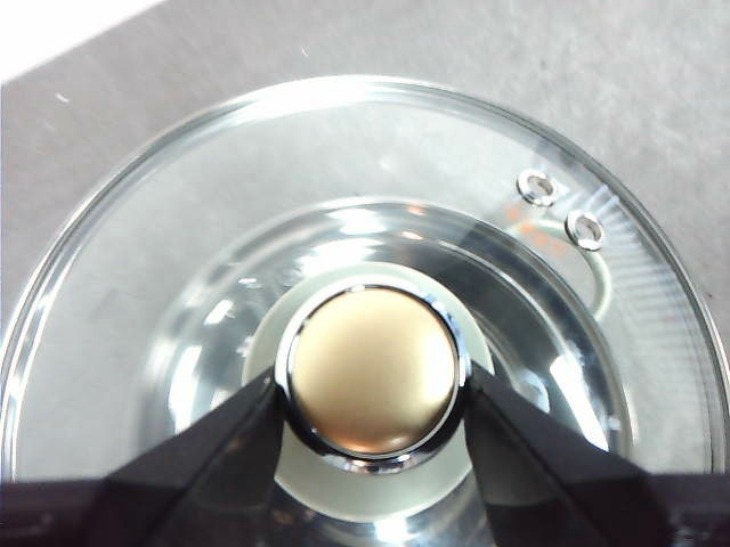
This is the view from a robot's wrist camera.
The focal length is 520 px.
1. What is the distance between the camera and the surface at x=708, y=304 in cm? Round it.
42
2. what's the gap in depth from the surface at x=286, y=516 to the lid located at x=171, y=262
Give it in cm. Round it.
22
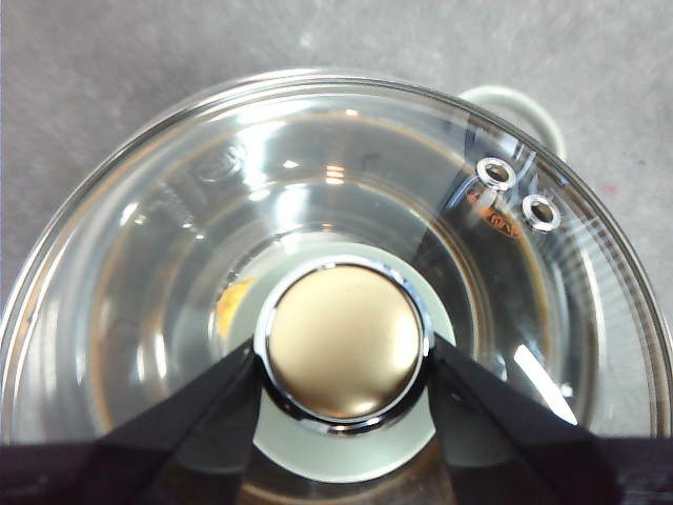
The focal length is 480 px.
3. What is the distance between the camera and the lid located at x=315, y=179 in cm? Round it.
18
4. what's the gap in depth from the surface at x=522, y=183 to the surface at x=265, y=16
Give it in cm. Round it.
21
